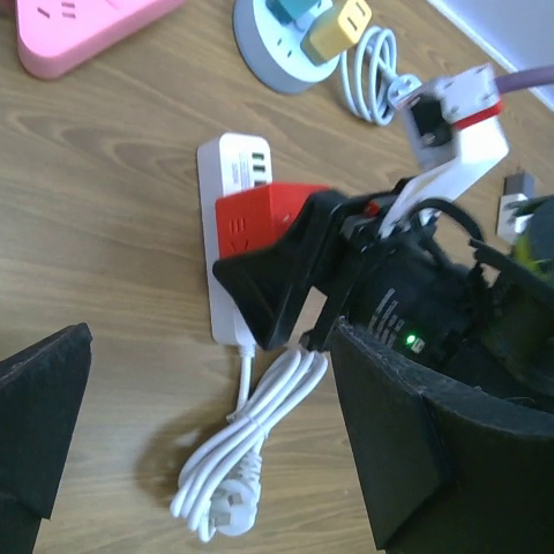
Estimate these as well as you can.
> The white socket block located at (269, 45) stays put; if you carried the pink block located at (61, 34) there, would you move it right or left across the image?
right
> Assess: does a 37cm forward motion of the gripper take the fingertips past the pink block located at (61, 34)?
yes
